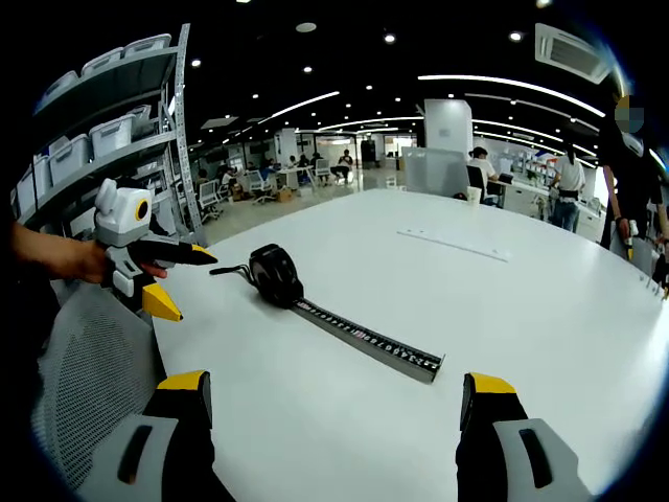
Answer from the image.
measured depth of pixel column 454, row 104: 356.4 centimetres
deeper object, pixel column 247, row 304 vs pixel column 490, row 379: pixel column 247, row 304
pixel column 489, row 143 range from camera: 418.7 centimetres
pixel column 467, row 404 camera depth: 7.4 centimetres
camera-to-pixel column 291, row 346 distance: 25.4 centimetres
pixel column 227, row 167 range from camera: 479.4 centimetres
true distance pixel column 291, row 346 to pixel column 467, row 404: 21.7 centimetres
